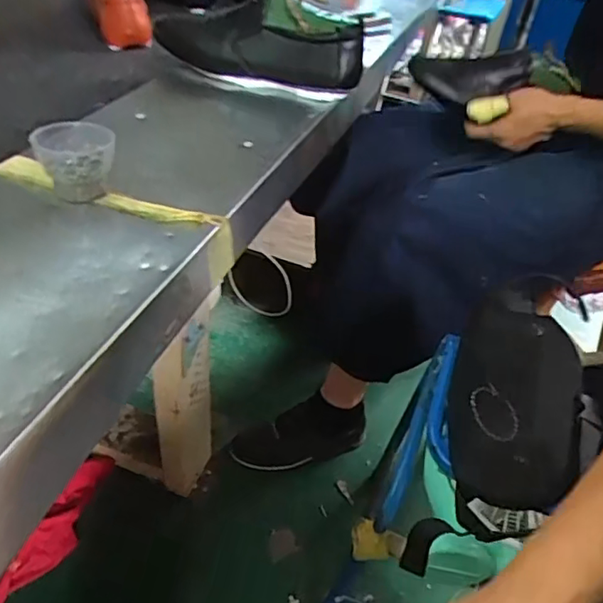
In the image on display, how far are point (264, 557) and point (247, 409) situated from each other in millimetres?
376

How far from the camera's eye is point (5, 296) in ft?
1.290

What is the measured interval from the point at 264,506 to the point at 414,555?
560 mm

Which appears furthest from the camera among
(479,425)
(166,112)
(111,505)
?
(111,505)

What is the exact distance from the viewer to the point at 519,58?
2.805 ft

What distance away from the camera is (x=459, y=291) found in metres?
0.901

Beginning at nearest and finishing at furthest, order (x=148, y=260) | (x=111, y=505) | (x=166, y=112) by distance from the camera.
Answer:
(x=148, y=260) < (x=166, y=112) < (x=111, y=505)

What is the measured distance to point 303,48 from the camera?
0.699 metres

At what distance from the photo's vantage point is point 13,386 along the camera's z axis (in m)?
0.339

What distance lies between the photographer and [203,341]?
2.785 feet

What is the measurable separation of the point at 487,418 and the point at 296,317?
84.0 centimetres

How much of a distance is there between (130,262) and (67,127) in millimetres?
153

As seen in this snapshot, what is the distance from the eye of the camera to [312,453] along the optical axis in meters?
1.106

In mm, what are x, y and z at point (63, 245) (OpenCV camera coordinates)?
(-184, -43, 442)

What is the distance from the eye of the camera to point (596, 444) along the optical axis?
0.569m

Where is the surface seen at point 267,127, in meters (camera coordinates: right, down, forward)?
(-0.044, -0.224, 0.735)

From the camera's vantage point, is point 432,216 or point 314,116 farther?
point 432,216

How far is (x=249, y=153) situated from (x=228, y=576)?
66.7 centimetres

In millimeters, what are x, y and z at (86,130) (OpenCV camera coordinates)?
(-187, -149, 495)

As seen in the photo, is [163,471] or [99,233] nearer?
[99,233]

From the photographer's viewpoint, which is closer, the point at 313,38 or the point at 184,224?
the point at 184,224

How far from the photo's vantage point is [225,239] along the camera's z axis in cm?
48.4

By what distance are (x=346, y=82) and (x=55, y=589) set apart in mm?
872
